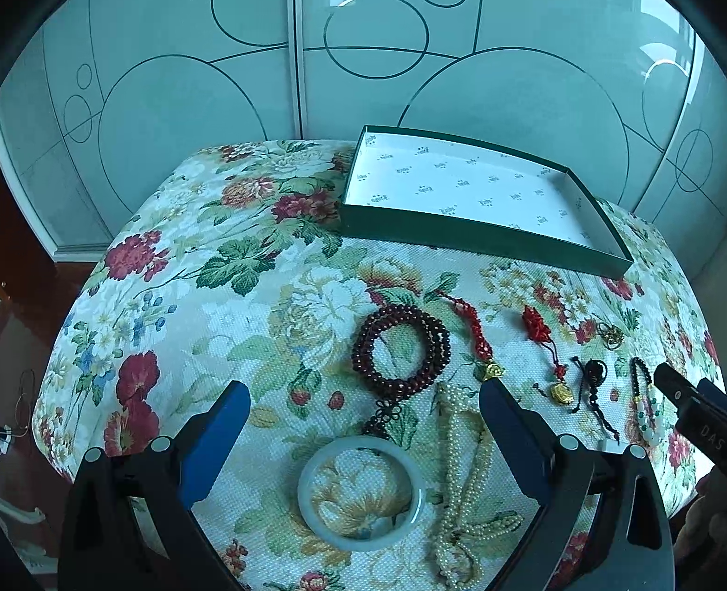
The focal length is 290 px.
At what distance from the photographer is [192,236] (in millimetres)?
254

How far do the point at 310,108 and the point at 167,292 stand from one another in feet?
1.173

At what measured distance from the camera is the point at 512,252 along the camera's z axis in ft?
0.780

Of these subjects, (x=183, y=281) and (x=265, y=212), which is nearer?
(x=183, y=281)

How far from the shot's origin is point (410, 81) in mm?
334

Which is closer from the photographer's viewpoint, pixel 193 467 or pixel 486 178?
pixel 193 467

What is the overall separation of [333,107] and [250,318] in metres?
0.369

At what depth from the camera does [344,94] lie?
362 millimetres

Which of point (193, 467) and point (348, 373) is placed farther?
point (348, 373)

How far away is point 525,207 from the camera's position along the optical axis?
30.1 centimetres

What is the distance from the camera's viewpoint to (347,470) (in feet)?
0.456

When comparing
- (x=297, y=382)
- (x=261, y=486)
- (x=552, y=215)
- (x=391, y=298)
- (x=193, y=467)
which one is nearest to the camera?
(x=193, y=467)

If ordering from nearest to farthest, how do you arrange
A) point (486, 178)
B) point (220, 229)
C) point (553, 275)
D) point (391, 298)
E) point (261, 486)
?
point (261, 486) < point (391, 298) < point (553, 275) < point (220, 229) < point (486, 178)

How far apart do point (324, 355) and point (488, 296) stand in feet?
0.454

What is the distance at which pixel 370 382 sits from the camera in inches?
6.34

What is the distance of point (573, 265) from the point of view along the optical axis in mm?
236

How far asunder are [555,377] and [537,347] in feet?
0.094

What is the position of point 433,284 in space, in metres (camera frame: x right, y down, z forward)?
(0.056, -0.009, 0.222)

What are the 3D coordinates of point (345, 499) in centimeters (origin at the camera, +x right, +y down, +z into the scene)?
(-1.0, 11.3, 12.8)

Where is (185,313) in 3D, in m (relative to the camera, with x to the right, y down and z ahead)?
(-0.145, 0.014, 0.199)

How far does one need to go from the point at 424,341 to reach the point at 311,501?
127 mm

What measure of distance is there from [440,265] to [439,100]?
30.4 cm

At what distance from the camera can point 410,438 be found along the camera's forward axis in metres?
0.152
